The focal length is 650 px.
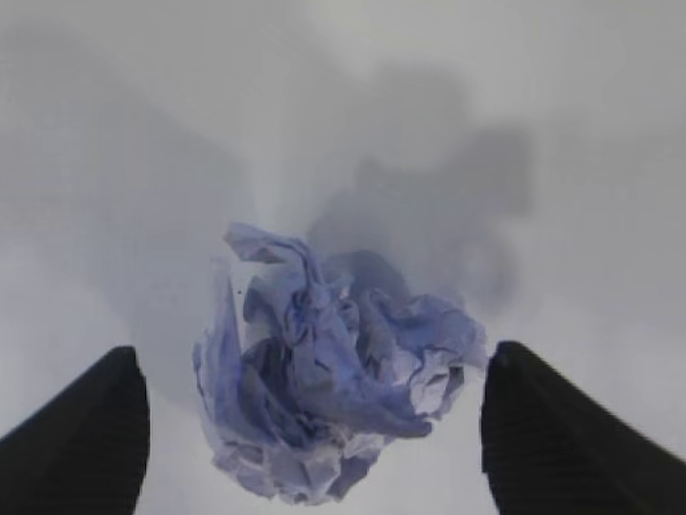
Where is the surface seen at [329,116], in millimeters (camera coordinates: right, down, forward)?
(-4, -38, 176)

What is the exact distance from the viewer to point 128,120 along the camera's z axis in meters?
0.172

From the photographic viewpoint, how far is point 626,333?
0.187 meters

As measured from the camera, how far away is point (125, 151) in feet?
0.568

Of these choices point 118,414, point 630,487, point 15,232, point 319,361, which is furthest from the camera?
point 15,232

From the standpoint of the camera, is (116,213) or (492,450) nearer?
(492,450)

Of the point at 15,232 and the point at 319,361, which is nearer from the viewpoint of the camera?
the point at 319,361

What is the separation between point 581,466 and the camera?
84mm

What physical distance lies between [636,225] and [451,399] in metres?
0.070

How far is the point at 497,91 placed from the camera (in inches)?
7.02

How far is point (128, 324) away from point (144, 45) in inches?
2.96

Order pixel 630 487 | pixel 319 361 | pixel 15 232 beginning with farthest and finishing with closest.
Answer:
1. pixel 15 232
2. pixel 319 361
3. pixel 630 487

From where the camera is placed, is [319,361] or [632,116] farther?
[632,116]

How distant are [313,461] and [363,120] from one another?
89mm

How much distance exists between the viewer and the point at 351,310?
146 mm

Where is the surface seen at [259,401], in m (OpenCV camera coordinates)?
(-0.017, 0.029, 0.134)

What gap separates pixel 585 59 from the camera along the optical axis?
0.179 m

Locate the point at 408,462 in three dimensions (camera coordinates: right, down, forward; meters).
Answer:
(0.018, 0.057, 0.187)

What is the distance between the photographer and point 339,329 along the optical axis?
0.410ft

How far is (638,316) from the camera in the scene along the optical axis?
0.187 meters

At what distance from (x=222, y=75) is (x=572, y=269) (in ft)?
0.361

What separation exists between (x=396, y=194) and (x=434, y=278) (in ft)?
0.084

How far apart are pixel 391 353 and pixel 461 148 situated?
0.062 metres
